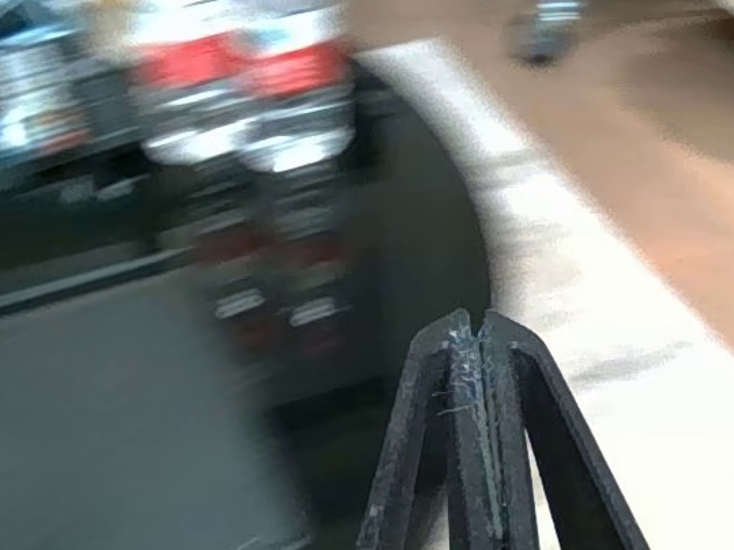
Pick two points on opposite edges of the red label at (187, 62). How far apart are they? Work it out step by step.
Actual span ~ 6.6 cm
Endpoints: (138, 72), (234, 54)
Apparent span = sqrt((234 - 138)**2 + (72 - 54)**2) = 98 px
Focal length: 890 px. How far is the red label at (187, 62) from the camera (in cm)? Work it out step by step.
Depth = focal length * actual span / apparent span = 890 * 6.6 / 98 = 59.9 cm
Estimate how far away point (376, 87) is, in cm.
73.3
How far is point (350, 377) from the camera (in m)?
0.51
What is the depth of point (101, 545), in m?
0.41
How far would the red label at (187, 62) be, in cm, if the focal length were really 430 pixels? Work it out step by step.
Depth = focal length * actual span / apparent span = 430 * 6.6 / 98 = 29.0 cm
